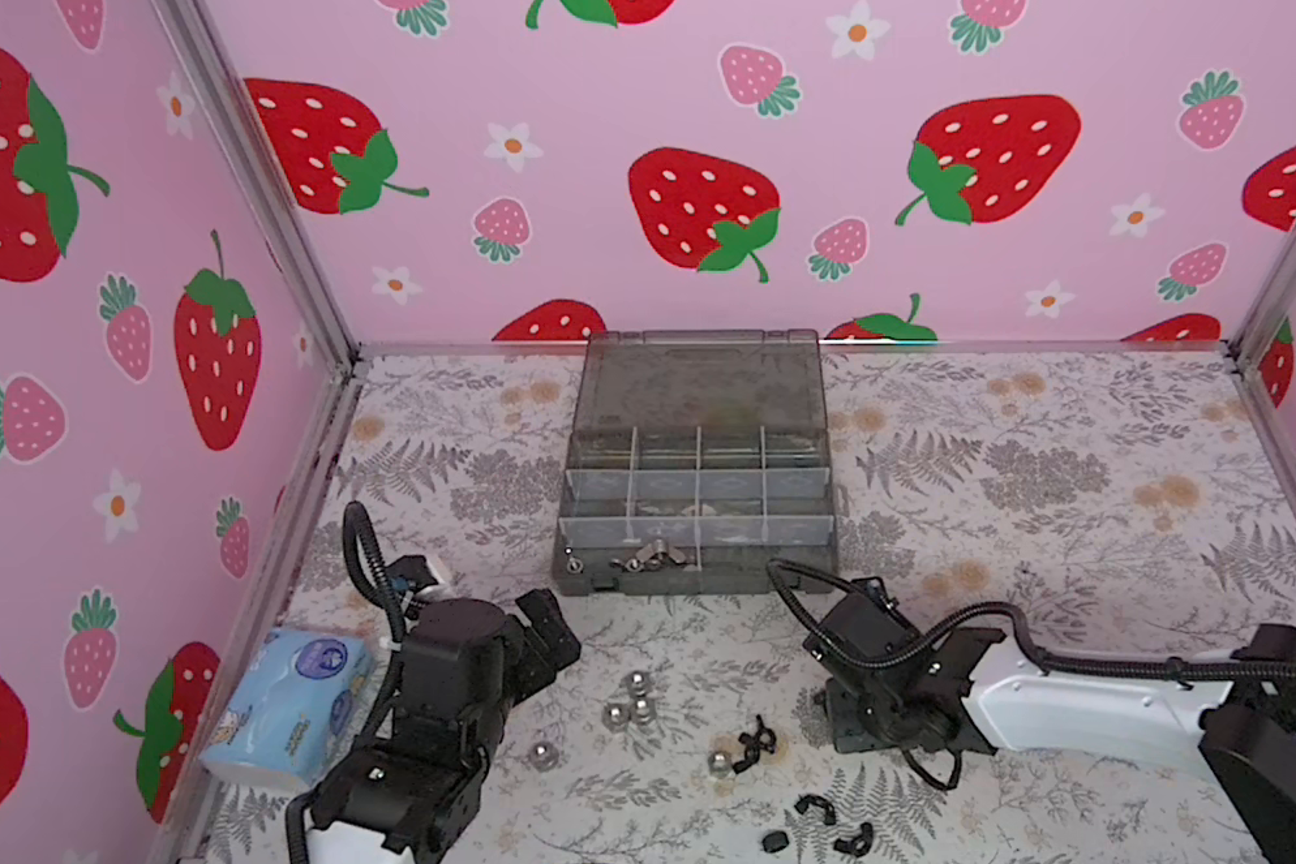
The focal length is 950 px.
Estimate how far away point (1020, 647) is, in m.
0.623
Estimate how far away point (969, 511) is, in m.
1.086
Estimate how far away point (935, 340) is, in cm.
127.7
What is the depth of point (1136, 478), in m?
1.109
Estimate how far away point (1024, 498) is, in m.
1.091
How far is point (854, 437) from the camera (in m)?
1.145
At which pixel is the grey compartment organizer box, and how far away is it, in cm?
(704, 465), 112.1 cm
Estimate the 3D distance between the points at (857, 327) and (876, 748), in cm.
60.1
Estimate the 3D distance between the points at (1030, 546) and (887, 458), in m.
0.191
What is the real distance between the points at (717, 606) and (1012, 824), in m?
0.349
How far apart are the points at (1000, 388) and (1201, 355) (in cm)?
27.5
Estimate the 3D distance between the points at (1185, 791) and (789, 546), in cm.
44.5
